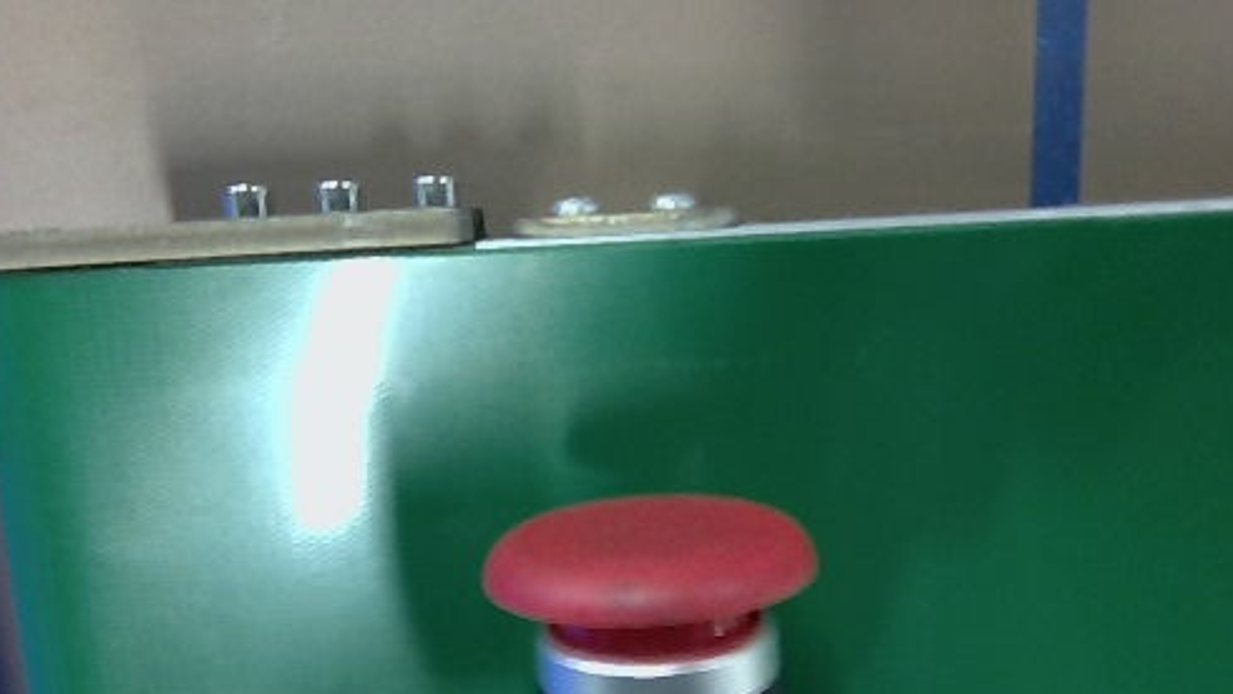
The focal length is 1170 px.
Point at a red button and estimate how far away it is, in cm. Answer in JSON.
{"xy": [650, 569], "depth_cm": 13.4}
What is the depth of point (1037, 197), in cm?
23.7
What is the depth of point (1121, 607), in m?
0.182
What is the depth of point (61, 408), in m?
0.176
